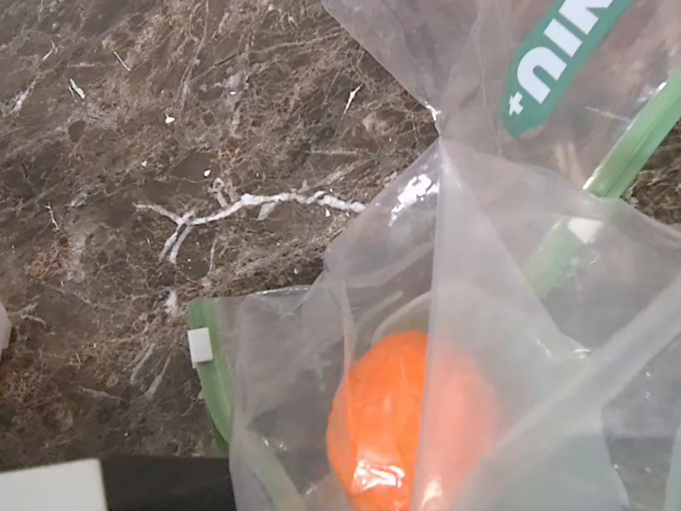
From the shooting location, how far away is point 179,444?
1.074 ft

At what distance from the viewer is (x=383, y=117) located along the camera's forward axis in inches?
12.87

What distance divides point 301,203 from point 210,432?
12.3 centimetres

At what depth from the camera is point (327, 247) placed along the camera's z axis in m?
0.318

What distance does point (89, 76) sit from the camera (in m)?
0.472

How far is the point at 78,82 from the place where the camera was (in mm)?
476

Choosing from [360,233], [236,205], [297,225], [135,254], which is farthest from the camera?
[135,254]

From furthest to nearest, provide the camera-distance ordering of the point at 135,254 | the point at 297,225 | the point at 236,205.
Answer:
the point at 135,254 > the point at 236,205 > the point at 297,225

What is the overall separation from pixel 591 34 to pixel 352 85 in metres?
0.177

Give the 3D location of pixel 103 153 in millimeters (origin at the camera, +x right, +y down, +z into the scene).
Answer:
(-155, -64, 436)

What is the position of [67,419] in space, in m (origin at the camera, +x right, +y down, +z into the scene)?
(-0.154, 0.089, 0.373)

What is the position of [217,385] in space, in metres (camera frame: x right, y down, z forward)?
(-0.060, 0.063, 0.318)

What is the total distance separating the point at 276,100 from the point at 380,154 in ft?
0.284

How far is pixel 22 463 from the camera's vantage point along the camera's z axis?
381mm

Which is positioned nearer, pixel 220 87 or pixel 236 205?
pixel 236 205

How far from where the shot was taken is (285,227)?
1.105ft

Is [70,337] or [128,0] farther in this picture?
[128,0]

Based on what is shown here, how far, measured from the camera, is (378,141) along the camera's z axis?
32.3 cm

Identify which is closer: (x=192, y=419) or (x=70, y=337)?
(x=192, y=419)

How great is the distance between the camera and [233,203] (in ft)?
1.187

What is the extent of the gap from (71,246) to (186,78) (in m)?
0.127

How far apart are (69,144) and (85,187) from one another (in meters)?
0.043

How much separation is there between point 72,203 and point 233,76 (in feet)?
0.451
